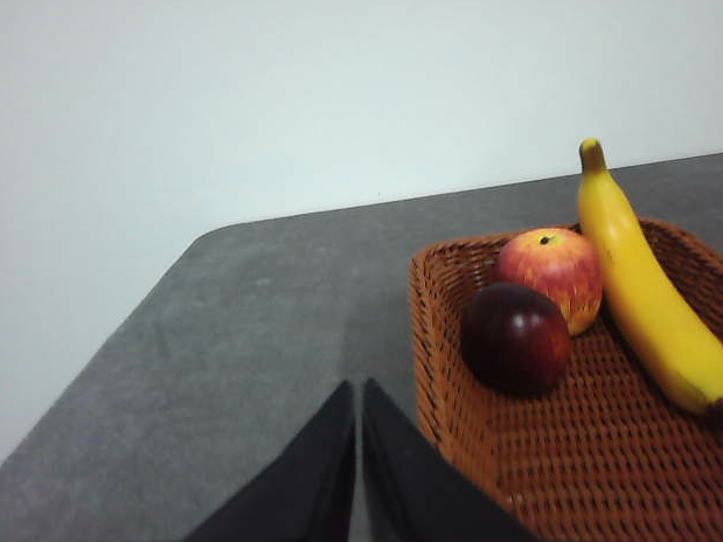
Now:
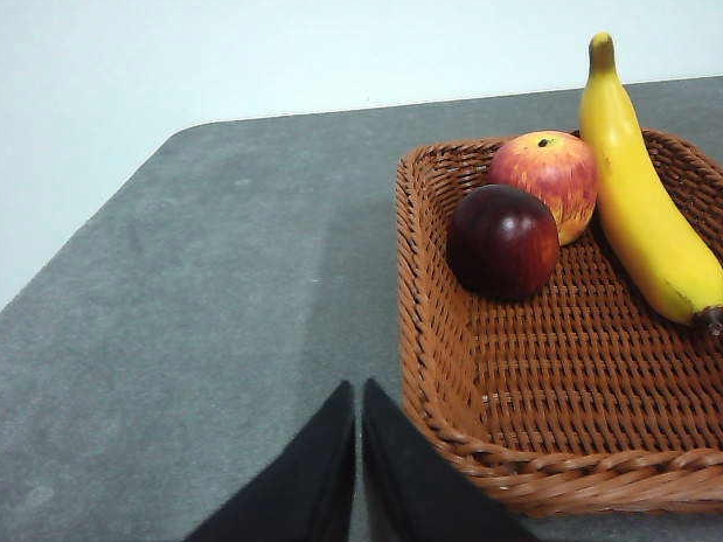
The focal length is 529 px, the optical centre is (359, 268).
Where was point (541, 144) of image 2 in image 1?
[543, 241]
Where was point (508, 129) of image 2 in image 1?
[514, 218]
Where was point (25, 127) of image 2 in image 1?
[59, 238]
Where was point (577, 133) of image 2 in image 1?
[577, 227]
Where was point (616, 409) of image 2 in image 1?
[640, 506]
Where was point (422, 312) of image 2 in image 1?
[439, 417]
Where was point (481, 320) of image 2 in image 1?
[501, 417]
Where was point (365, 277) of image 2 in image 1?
[384, 374]
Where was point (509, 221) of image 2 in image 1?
[519, 318]
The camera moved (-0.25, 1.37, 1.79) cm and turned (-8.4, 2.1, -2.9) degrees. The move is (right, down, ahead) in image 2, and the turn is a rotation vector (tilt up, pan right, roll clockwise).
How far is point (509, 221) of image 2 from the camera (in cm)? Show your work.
In image 1: (519, 318)
Lens distortion: small
Corrected for the turn = (519, 318) rotated by (8.4, -2.1, 2.9) degrees = (497, 248)
Parallax in y = 248 − 221 = 27 px
Pixels from centre = 248 − 268 = -20 px
Depth = (focal length × move down − pixels from centre × move ahead) / parallax = (529 × 1.37 − (-20) × 1.79) / 27 = (724.73 − (-35.8)) / 27 = 760.53 / 27 = 28.2 cm
